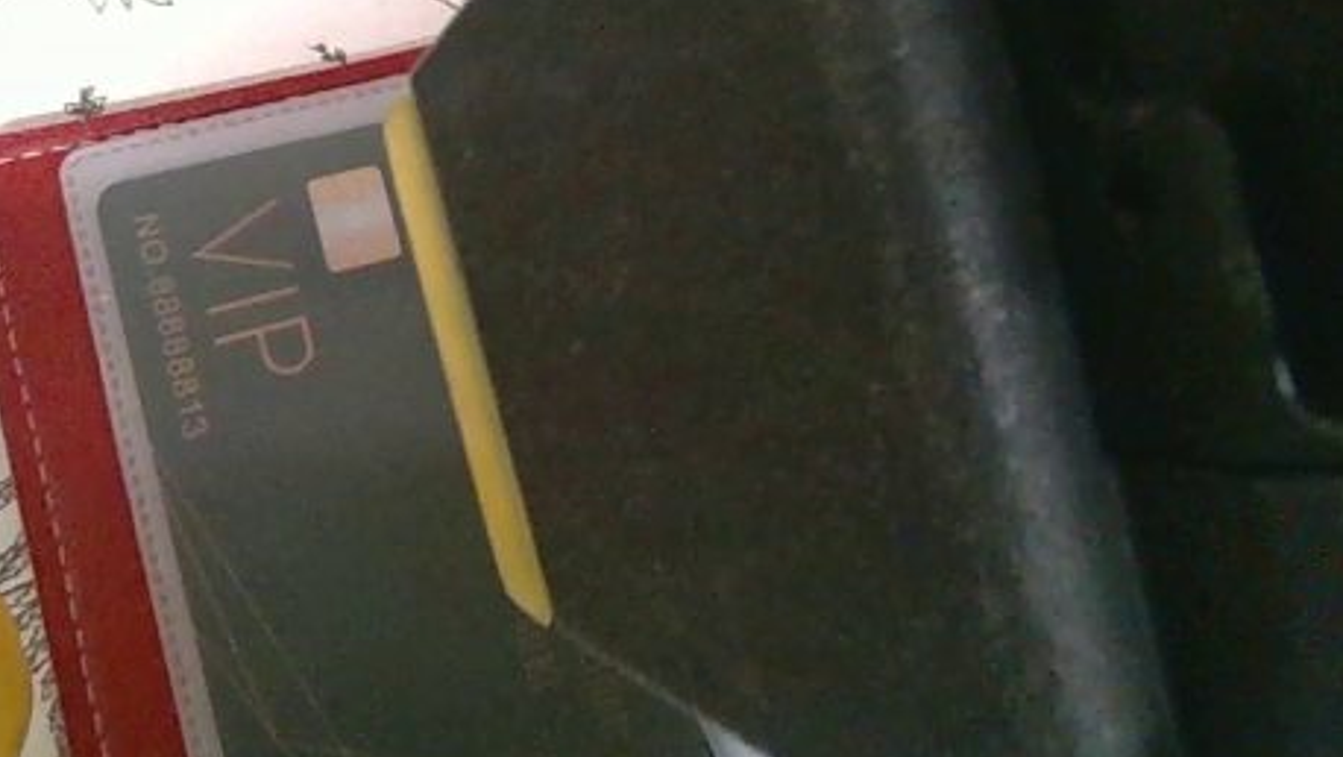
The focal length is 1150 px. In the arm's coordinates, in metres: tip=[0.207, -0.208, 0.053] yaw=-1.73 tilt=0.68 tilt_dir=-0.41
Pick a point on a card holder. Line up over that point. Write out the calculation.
Card holder: pixel (124, 482)
Where the gripper would land: (589, 637)
Error right in the picture: about -0.044 m
Error up in the picture: about 0.012 m
Picture right, in the arm's axes = (cos(yaw), sin(yaw)) = (cos(-1.73), sin(-1.73)) = (-0.159, -0.987)
Picture up, in the arm's axes = (-sin(yaw), cos(yaw)) = (0.987, -0.159)
Move = error right * picture right + error up * picture up = -0.044 * (-0.159, -0.987) + 0.012 * (0.987, -0.159) = (0.019, 0.042) m
Target = tip + move = (0.207, -0.208) + (0.019, 0.042) = (0.226, -0.166) m
Distance to move = sqrt(0.019^2 + 0.042^2) = 0.046 m
Lined up already (within 0.02 m)? 0.046 >= 0.02, so no
